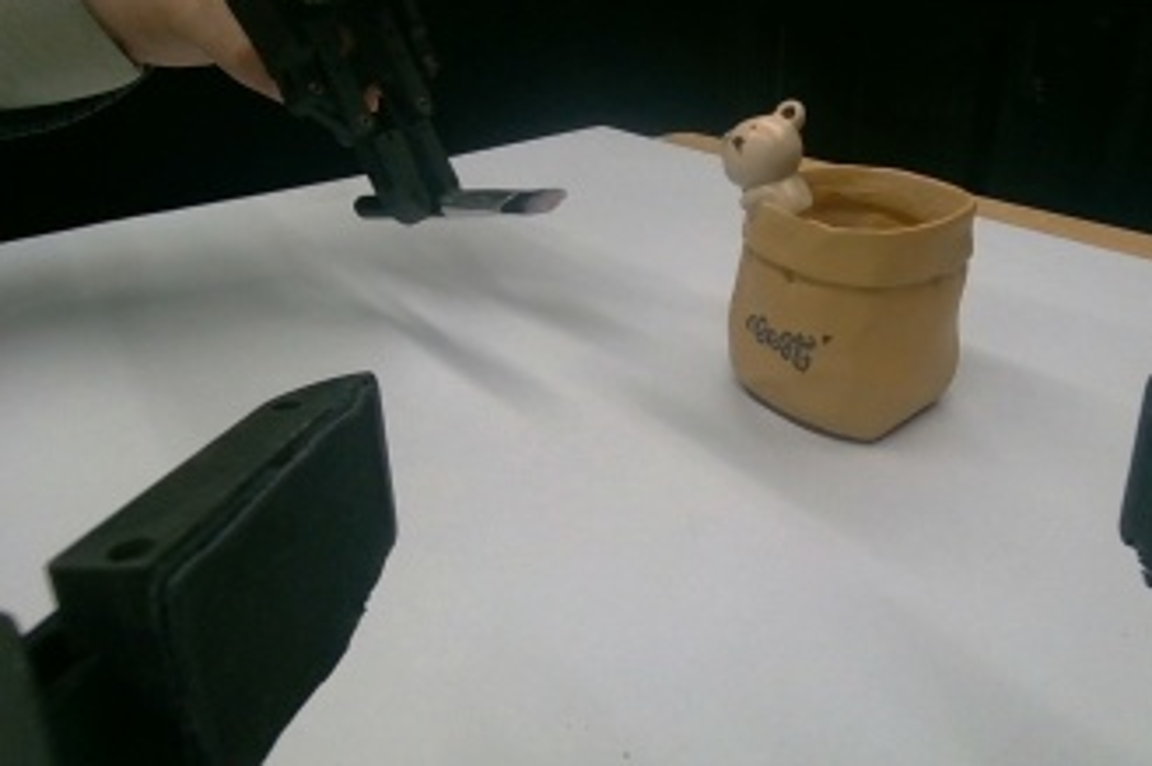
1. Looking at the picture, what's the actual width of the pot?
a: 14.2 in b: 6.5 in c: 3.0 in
c
